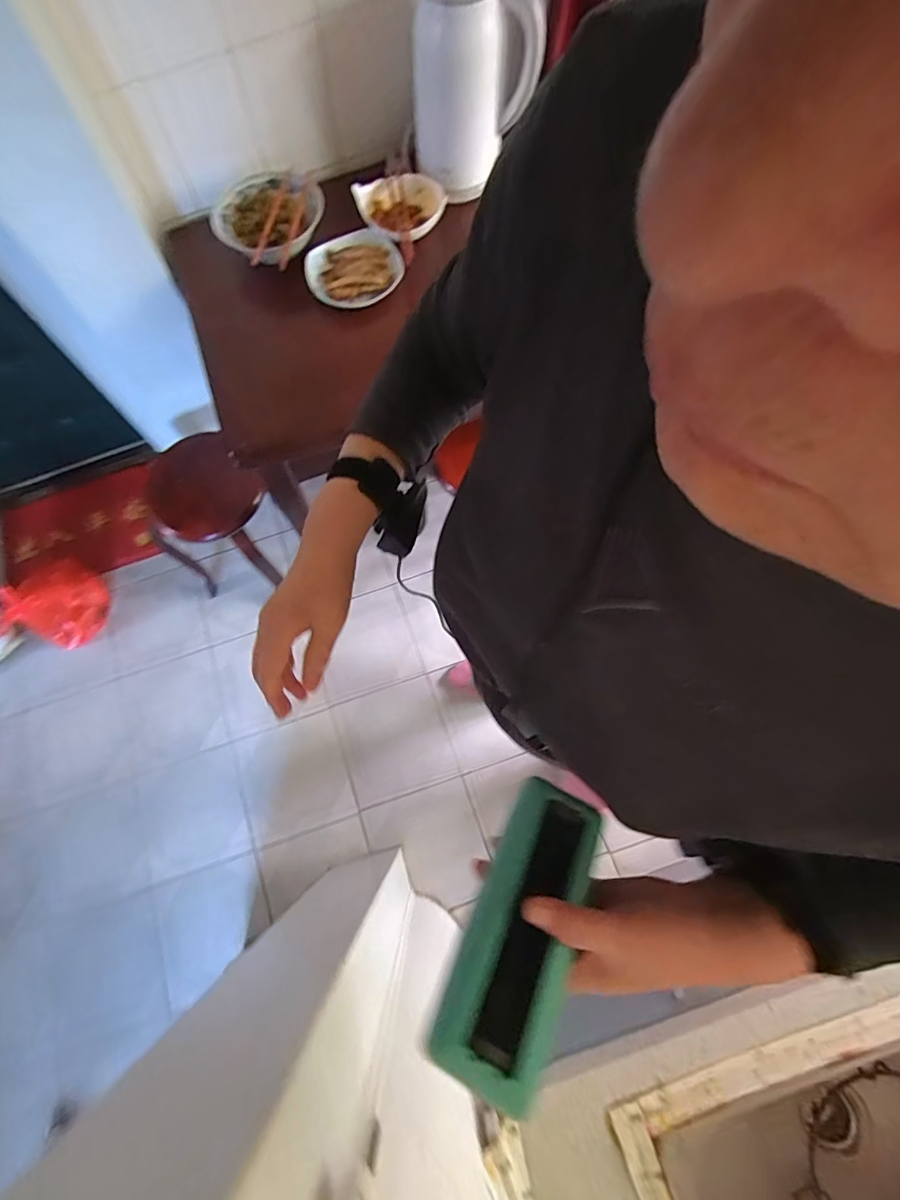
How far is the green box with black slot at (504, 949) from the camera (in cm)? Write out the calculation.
Edge pixels: (574, 796), (472, 1095)
Physical span ≈ 21.9 cm
Span in the image = √((574 − 472)² + (1095 − 796)²) = 316 px
Focal length ≈ 480 px
Depth = focal length × physical span ÷ span in the image = 480 × 21.9 ÷ 316 = 33.3 cm
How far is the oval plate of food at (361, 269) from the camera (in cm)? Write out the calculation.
Edge pixels: (304, 269), (406, 269)
Physical span ≈ 18.6 cm
Span in the image = 406 − 304 = 102 px
Depth = focal length × physical span ÷ span in the image = 480 × 18.6 ÷ 102 = 87.5 cm
